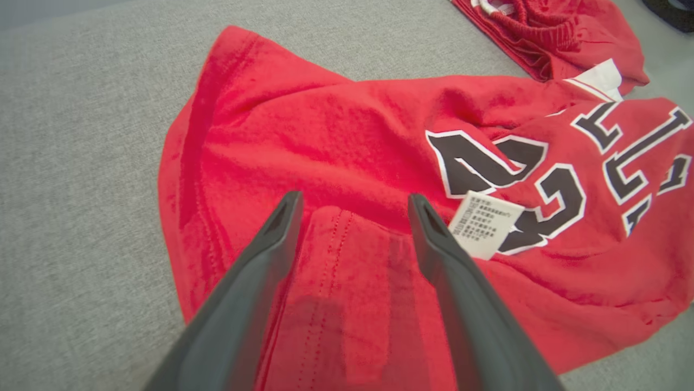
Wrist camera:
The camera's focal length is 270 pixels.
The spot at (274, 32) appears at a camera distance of 205 millimeters.
